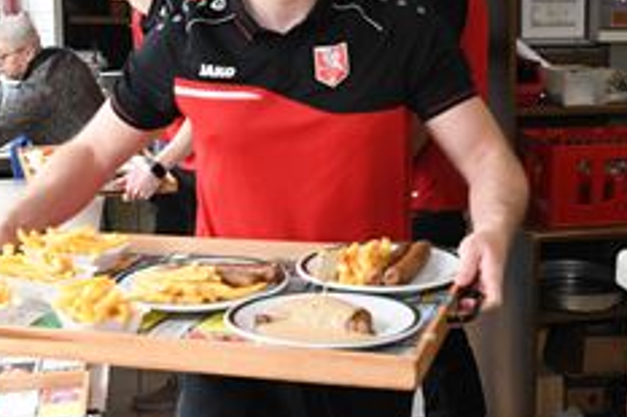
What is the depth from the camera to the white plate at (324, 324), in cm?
151.7
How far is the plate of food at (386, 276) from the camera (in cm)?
167.2
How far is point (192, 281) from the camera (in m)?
1.619
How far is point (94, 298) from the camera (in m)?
1.511
